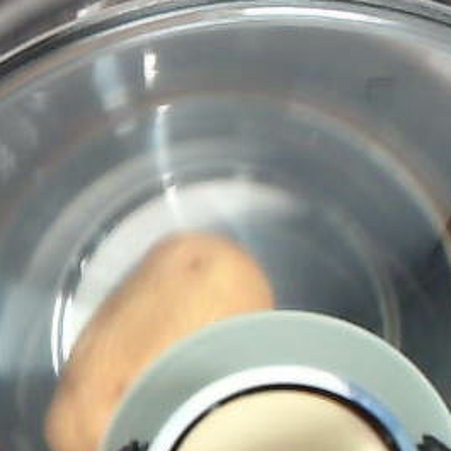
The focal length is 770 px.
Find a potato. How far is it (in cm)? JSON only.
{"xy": [194, 278], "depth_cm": 25.6}
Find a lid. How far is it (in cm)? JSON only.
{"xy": [194, 159], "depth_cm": 28.2}
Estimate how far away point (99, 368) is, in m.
0.25
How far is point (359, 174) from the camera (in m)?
0.27
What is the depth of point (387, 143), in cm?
26.2
